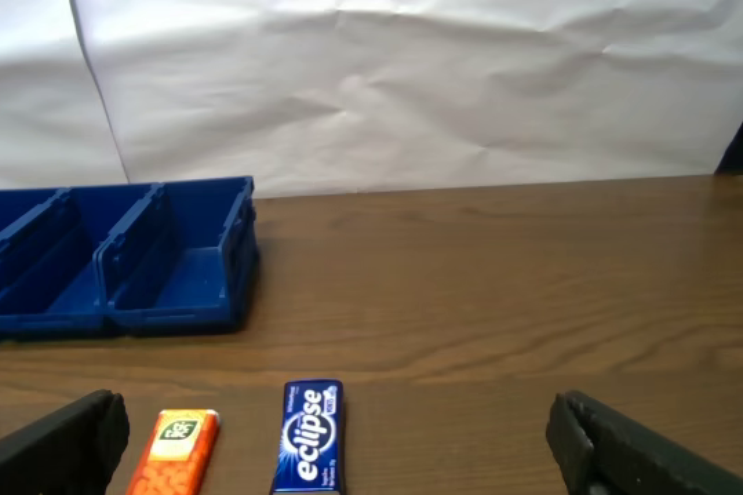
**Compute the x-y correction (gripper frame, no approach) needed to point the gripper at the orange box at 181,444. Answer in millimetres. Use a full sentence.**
To center the orange box at 181,444 on the tool axis, the gripper moves 99 mm to the left and 155 mm down.

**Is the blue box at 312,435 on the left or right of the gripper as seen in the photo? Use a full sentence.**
With respect to the fingers, the blue box at 312,435 is located on the left.

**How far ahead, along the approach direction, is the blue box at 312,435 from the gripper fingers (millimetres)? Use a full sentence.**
The axial distance from the jaws to the blue box at 312,435 is 109 mm.

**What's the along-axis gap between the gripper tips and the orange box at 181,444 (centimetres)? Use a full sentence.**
Ignoring sideways offset, the orange box at 181,444 is ahead of the fingertips along the gripper's pointing direction by 10.7 cm.

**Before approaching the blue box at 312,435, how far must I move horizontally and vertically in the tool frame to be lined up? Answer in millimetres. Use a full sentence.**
The alignment correction needed for the blue box at 312,435 in the gripper's frame is 21 mm to the left and 146 mm down.

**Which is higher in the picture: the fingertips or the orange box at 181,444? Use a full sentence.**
In the picture, the fingertips appear higher than the orange box at 181,444.

